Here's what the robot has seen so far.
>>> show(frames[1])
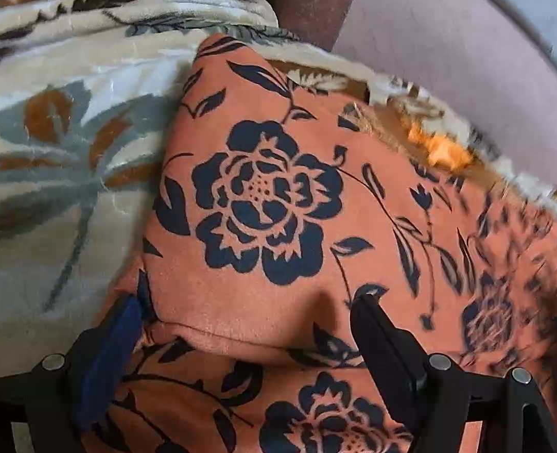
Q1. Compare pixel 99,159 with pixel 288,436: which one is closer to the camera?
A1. Between pixel 99,159 and pixel 288,436, the lens is nearest to pixel 288,436.

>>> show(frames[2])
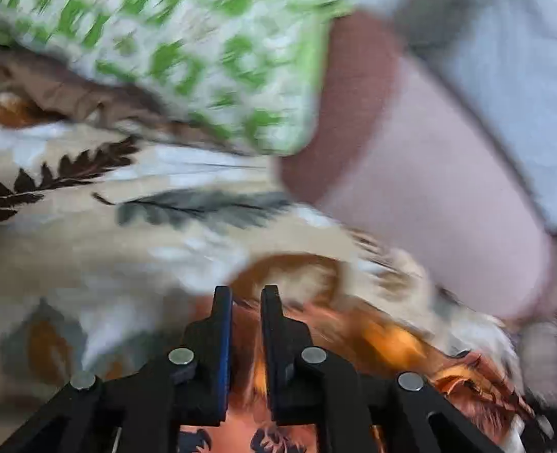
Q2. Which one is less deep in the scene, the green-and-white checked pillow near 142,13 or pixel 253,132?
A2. Checking the green-and-white checked pillow near 142,13 against pixel 253,132, the one with less depth is the green-and-white checked pillow near 142,13.

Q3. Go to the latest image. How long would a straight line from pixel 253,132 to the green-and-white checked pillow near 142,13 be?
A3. The segment joining pixel 253,132 and the green-and-white checked pillow near 142,13 has a length of 5.4in.

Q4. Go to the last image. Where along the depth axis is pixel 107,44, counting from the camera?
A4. The distance from the camera to pixel 107,44 is 7.5in.

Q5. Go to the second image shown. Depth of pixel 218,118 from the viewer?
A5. Looking through the camera, pixel 218,118 is about 9.8in away.

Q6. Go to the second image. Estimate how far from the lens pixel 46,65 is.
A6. In camera coordinates, pixel 46,65 has a depth of 7.1in.

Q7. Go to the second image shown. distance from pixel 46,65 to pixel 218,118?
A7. Measured in 3D, the distance from pixel 46,65 to pixel 218,118 is 6.2in.

